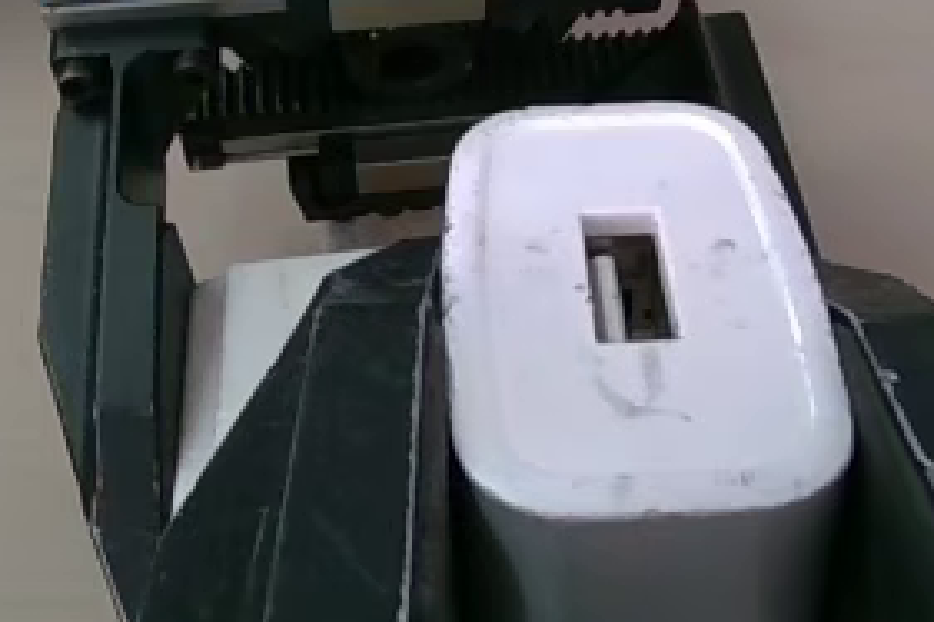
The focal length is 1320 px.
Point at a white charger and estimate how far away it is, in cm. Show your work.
Location: (646, 450)
Edges: (468, 516), (840, 504)
Apparent span = √((840 - 468)² + (516 - 504)²) = 372 px
Actual span ≈ 2.0 cm
Distance from the camera = focal length × actual span / apparent span = 1320 × 2.0 / 372 = 7.1 cm
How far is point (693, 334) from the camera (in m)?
0.075
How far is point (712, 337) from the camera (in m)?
0.075
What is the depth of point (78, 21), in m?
0.152
